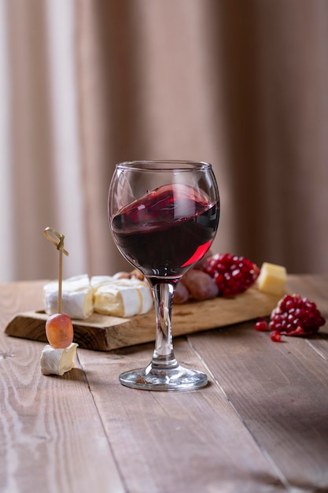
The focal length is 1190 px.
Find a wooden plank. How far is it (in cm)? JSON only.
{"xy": [145, 324], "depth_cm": 95.5}
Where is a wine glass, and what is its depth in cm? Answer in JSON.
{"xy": [164, 246], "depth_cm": 81.6}
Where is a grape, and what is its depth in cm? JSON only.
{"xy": [59, 331], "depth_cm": 85.4}
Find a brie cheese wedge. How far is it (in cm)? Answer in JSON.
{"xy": [122, 298], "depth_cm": 96.0}
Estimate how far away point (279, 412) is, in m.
0.772
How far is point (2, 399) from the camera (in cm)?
79.7
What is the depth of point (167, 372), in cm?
84.1
